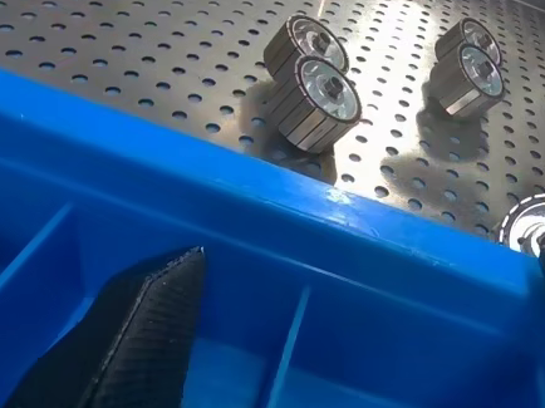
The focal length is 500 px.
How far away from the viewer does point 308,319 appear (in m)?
0.116

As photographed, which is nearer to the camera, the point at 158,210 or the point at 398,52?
the point at 158,210

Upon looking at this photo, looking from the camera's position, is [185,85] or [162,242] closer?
[162,242]

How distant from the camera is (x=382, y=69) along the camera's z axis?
30.3cm

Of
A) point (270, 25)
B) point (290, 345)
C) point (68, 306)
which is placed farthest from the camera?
point (270, 25)

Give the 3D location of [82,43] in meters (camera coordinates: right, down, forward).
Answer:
(-0.087, -0.074, 0.236)

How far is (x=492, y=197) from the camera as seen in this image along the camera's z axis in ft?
0.758

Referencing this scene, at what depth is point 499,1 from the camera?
457mm

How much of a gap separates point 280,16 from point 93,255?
0.232 m

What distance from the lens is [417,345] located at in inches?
4.40

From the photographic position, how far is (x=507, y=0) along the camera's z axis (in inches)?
18.34

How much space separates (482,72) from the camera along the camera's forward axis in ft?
0.867

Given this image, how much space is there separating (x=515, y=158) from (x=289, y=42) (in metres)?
0.140

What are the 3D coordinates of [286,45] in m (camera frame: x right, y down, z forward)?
(0.007, -0.073, 0.229)

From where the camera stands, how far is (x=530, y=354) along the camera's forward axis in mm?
102

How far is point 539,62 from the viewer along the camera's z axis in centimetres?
37.3

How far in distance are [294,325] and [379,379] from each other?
41 mm

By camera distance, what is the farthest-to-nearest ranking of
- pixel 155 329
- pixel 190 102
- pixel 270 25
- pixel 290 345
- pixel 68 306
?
pixel 270 25 > pixel 190 102 > pixel 68 306 > pixel 290 345 > pixel 155 329

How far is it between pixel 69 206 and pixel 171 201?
2.4 centimetres

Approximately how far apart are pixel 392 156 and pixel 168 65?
11.6cm

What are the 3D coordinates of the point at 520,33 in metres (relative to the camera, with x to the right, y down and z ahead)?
(0.214, -0.148, 0.408)

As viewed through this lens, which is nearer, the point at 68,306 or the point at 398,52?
the point at 68,306

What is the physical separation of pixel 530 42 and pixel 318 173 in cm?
29.7
